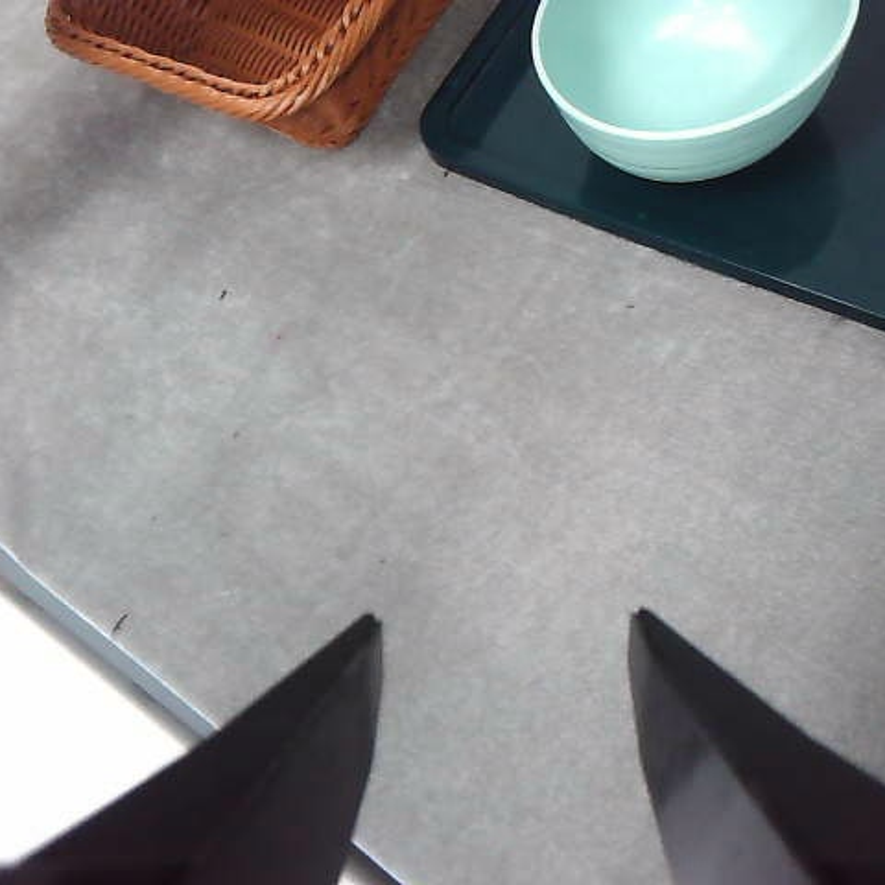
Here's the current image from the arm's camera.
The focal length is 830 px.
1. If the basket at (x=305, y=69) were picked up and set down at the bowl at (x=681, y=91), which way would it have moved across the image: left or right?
Right.
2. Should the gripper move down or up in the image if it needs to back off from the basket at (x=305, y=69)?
Down.
